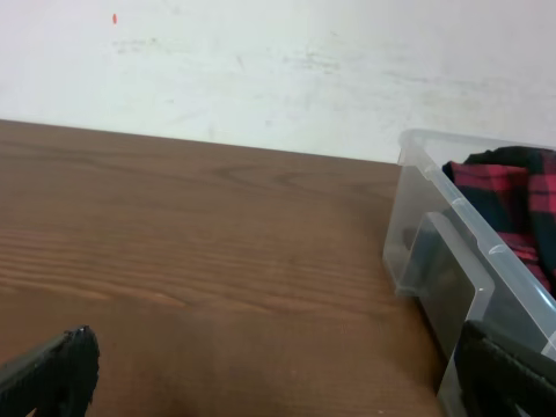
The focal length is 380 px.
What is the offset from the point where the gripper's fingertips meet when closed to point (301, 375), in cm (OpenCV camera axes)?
(2.1, 9.0, 18.2)

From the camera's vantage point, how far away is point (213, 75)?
1.871ft

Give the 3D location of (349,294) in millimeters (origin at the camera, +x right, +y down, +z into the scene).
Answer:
(67, 82, 359)

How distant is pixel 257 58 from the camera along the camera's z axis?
55.7 cm

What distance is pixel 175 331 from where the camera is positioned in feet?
0.963

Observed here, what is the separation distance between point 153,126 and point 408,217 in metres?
0.436

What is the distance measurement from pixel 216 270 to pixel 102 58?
1.315 ft

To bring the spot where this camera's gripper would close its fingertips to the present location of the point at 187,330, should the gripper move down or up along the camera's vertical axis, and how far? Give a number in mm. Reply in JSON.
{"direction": "down", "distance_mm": 63}

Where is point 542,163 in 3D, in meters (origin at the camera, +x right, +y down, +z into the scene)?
(0.194, -0.033, 0.278)

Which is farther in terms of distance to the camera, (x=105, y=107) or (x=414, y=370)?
(x=105, y=107)

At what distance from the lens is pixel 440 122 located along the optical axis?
23.87 inches

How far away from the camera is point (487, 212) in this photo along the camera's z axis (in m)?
0.290

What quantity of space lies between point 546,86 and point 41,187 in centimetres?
72.3

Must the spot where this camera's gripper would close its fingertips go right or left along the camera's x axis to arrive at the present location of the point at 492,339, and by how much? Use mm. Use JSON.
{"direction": "right", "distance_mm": 47}

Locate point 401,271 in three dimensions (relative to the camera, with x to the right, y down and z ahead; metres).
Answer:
(0.119, 0.061, 0.364)

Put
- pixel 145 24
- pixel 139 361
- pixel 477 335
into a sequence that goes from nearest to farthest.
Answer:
pixel 477 335
pixel 139 361
pixel 145 24

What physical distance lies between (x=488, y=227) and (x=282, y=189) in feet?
1.043

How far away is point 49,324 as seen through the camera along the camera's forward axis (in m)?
0.281

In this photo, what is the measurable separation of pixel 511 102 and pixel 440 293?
0.436 m

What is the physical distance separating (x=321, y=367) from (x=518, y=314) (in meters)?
0.140

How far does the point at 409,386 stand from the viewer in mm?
284

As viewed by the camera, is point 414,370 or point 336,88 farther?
point 336,88

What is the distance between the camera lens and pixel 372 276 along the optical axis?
1.271 ft

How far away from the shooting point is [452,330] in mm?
284

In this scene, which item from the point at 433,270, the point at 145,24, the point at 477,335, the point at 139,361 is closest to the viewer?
the point at 477,335

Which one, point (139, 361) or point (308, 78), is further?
point (308, 78)

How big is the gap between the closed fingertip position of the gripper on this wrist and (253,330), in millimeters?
222
